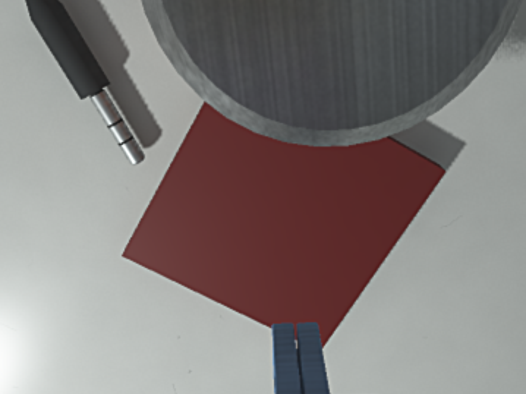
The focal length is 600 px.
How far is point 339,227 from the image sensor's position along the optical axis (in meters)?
0.234

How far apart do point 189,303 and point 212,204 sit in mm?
51

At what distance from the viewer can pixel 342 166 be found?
0.740ft

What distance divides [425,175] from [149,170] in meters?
0.106

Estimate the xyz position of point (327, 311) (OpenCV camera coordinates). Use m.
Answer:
(0.026, 0.047, 0.247)

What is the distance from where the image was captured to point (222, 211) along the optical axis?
0.760 ft

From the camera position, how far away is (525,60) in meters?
0.221

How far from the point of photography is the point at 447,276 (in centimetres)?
25.2

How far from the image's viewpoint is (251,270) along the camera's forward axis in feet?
0.789

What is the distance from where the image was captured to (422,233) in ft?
0.804

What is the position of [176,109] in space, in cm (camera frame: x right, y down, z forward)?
(-3.2, -3.3, 22.6)

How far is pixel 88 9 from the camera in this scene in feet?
0.700
